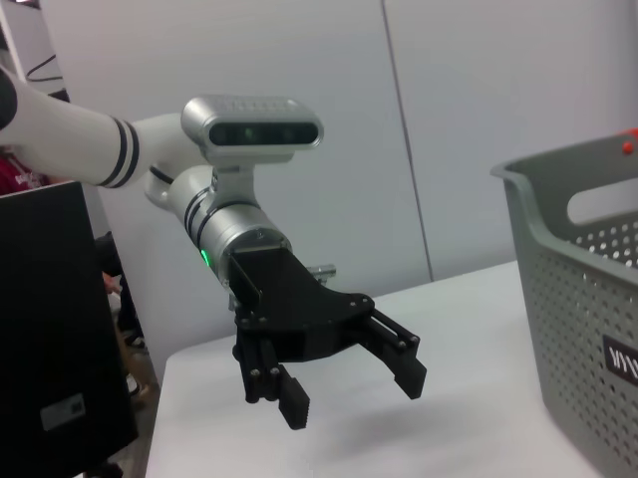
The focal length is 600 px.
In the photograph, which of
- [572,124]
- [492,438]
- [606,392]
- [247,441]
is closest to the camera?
[606,392]

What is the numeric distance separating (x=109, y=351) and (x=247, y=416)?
0.24m

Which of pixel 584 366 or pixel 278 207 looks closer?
pixel 584 366

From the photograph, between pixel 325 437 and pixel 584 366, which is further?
pixel 325 437

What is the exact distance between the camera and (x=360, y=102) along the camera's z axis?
782 millimetres

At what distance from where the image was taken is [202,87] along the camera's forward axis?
744 millimetres

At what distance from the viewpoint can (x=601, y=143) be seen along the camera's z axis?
0.47m

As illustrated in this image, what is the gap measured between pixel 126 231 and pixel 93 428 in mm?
241

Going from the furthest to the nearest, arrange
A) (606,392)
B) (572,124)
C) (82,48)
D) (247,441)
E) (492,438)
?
1. (572,124)
2. (82,48)
3. (247,441)
4. (492,438)
5. (606,392)

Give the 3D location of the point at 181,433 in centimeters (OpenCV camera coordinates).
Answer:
(-13.3, 17.9, 56.5)

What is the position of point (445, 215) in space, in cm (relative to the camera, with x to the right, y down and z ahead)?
(16.7, -3.7, 83.9)

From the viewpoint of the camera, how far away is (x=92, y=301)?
0.70m

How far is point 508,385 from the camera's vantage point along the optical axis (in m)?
0.52

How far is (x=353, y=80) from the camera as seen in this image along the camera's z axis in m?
0.77

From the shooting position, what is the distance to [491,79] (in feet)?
2.64

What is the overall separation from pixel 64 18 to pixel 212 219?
399 millimetres

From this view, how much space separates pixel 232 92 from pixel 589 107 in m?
0.48

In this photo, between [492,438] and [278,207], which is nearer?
[492,438]

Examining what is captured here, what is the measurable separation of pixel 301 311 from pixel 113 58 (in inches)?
18.72

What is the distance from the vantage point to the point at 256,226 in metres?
0.46

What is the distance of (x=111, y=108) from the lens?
72.9 centimetres

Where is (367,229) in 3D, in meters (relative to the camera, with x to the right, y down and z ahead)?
(0.058, -0.017, 0.823)

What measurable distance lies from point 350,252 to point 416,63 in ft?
0.86
